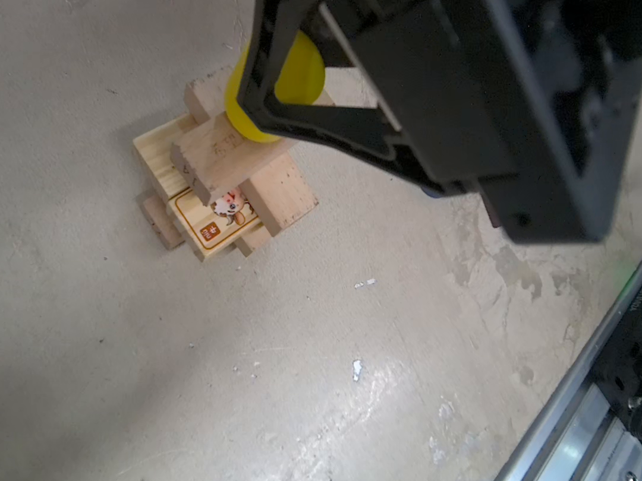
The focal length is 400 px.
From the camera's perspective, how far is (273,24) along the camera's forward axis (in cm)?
9.1

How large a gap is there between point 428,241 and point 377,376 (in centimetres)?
9.5

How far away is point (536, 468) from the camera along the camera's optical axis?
0.901 ft

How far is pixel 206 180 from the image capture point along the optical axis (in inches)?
6.04

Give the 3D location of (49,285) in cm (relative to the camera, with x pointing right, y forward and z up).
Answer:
(-13.0, 18.6, -2.0)

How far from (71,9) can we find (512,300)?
1.105 ft

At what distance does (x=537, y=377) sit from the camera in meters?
0.29

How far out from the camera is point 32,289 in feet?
0.60

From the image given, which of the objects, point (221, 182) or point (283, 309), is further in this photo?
point (283, 309)

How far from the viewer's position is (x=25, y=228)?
7.38 inches

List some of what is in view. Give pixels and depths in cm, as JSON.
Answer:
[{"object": "top bar", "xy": [233, 158], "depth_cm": 16.0}, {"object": "yellow cylinder", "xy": [299, 72], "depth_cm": 14.0}]

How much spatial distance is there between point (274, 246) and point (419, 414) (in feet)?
0.43

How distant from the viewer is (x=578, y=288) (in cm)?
33.5

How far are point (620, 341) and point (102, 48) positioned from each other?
41.3 centimetres

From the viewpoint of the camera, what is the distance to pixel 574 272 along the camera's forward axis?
13.27 inches

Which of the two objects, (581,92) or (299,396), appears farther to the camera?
(299,396)

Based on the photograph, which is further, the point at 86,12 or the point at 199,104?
the point at 86,12

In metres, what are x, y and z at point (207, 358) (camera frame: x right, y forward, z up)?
(-0.060, 0.207, -0.058)
